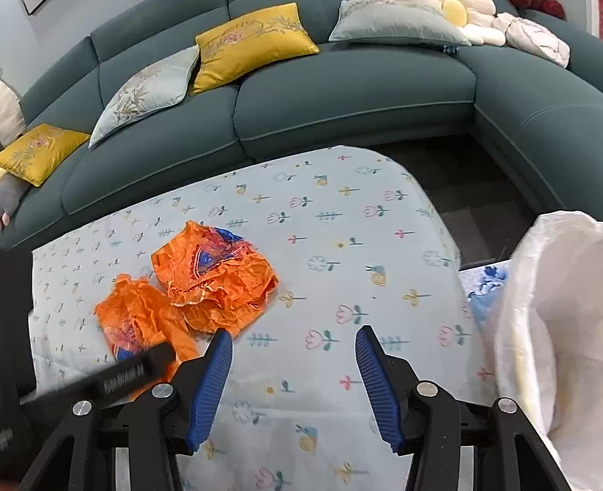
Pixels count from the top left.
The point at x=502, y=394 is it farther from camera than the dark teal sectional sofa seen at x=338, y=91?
no
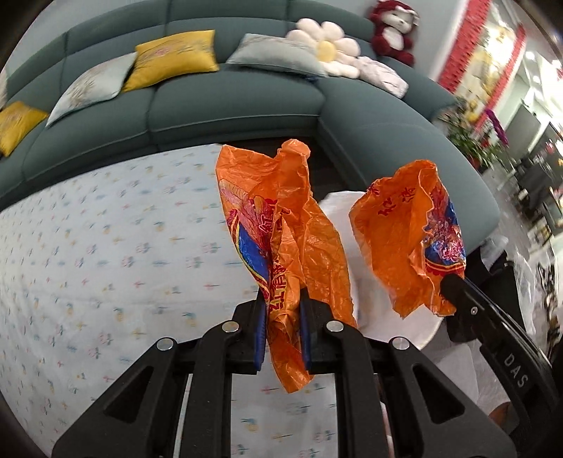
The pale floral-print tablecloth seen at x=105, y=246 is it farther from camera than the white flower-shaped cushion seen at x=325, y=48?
no
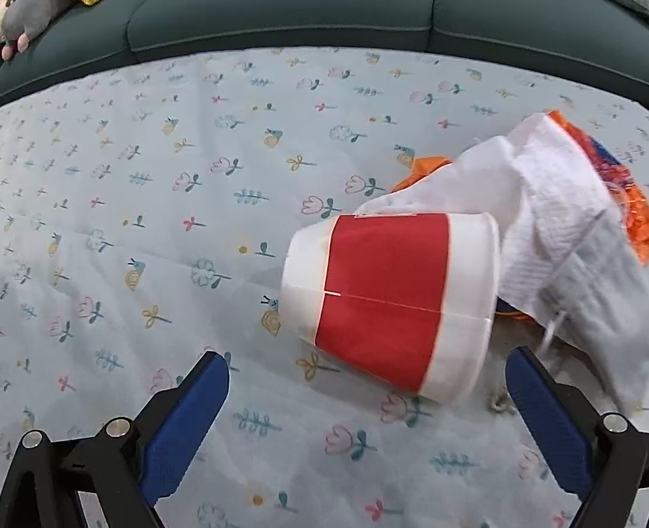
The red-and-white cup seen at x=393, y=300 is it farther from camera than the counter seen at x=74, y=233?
no
